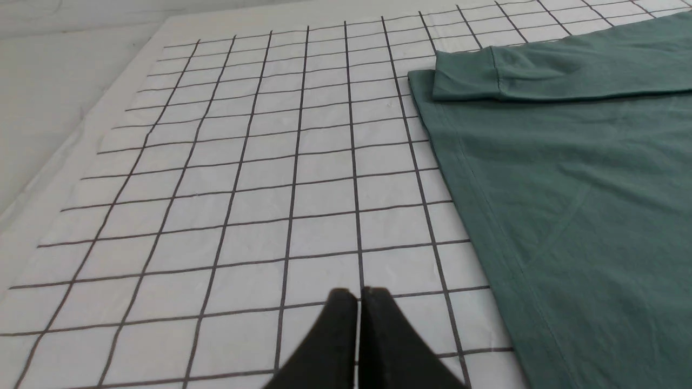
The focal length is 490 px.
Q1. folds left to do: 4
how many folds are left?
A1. 4 folds

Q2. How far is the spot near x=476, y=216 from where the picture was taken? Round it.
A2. It's roughly 32 cm from the lens.

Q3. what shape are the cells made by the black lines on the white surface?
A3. squares, skewed by perspective

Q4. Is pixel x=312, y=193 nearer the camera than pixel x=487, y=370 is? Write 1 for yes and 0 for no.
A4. 0

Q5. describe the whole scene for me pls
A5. A white surface with a black grid fills most of the view, and a dark green cloth lies on the right side with its far edge folded over. The dark gripper pokes in at the bottom centre, and nothing is visible between its jaws.

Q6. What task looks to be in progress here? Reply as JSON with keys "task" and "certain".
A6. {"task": "folding or unfolding a cloth", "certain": false}

